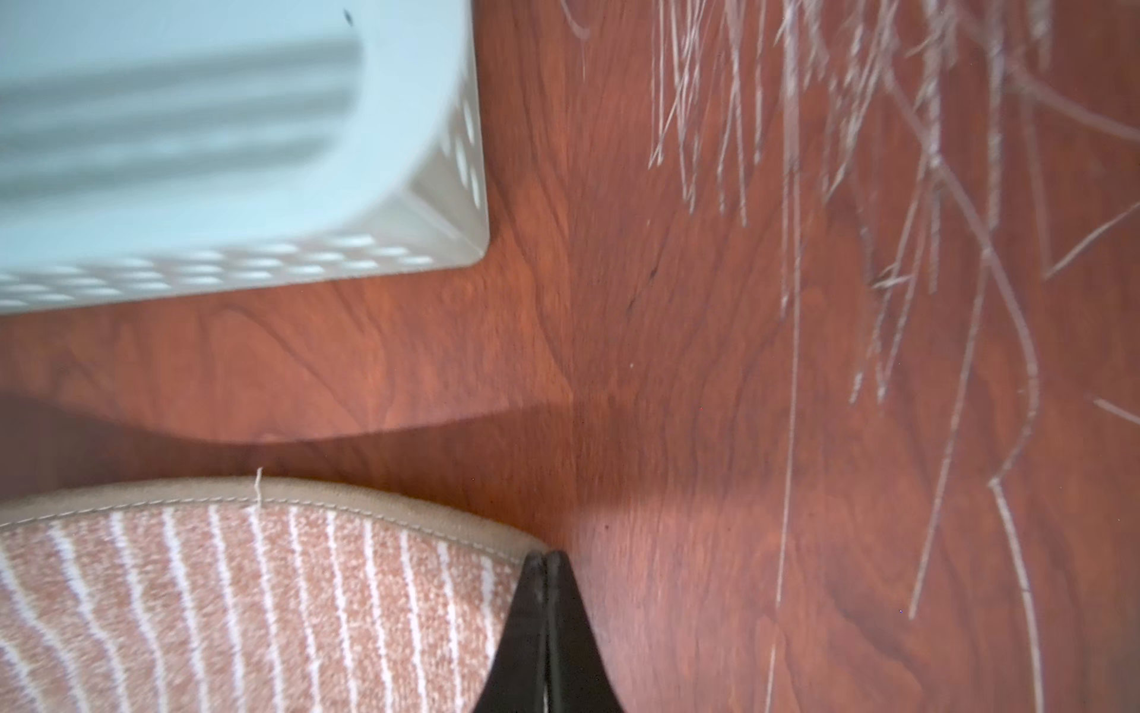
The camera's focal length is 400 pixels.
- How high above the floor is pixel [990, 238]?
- Approximately 0 millimeters
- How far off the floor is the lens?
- Approximately 120 millimeters
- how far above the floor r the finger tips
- Approximately 28 millimeters
